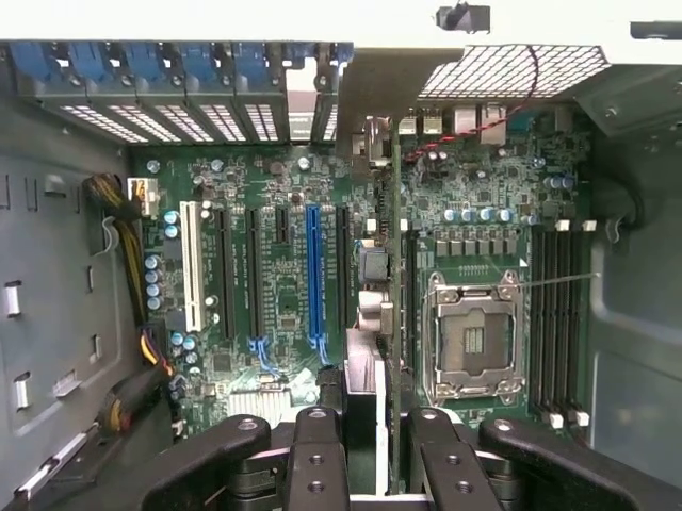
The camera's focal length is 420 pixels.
How far apart are point <326, 286> and point <638, 127> in real space, point to point?
A. 21.1 cm B. 11.3 cm
A
What is the depth value of point <287, 314>?
A. 29.5 cm B. 17.2 cm
A
In this picture, how far from the camera is point <326, 286>?
A. 29.5 cm B. 13.7 cm C. 43.3 cm D. 20.1 cm
A
what is distance between point <237, 234> and point <475, 211>
A. 8.3 cm B. 17.0 cm
B
